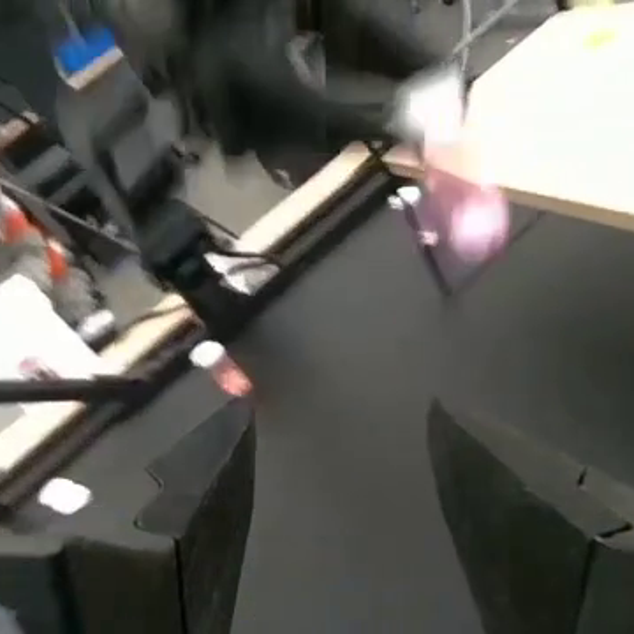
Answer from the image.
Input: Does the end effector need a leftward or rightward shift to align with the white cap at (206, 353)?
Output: left
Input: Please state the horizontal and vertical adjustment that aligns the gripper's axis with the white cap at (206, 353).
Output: 3.4 in to the left, 6.5 in down
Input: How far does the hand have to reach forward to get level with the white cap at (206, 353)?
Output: roughly 15.9 in
